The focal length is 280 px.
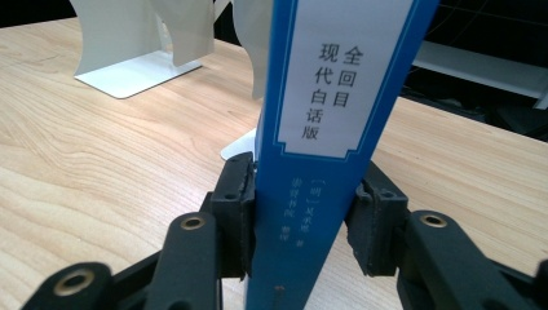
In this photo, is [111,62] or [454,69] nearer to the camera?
[111,62]

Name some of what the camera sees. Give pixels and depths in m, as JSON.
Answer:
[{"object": "thick blue paperback book", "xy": [336, 129], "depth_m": 0.066}]

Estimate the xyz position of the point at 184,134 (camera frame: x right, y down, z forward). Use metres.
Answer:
(-0.086, -0.019, 0.272)

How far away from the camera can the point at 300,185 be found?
0.251 feet

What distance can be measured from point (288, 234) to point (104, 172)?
19.5 cm

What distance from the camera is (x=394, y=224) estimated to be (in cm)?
7.3

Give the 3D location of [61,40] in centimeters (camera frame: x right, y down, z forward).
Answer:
(-32.3, -17.4, 42.5)

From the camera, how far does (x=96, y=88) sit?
1.060 feet

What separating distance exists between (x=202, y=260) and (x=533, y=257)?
252 mm

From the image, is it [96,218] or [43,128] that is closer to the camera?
[96,218]

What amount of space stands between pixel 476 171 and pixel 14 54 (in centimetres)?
57.1

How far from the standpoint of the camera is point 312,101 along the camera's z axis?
62 millimetres

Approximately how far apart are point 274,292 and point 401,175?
19.4 cm

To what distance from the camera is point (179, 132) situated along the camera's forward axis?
0.27m

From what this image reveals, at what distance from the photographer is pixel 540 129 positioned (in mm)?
718

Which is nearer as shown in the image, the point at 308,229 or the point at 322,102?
the point at 322,102

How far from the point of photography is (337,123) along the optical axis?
6.5cm

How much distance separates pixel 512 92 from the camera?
60.96 inches
